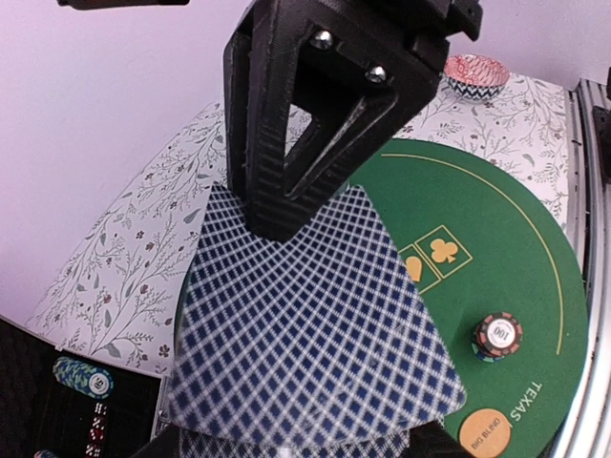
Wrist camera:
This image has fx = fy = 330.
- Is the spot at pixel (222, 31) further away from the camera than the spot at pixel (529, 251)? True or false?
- True
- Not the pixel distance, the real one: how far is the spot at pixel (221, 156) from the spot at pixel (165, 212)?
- 13.6 centimetres
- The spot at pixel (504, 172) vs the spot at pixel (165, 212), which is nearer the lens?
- The spot at pixel (504, 172)
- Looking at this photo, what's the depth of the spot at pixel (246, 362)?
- 7.0 centimetres
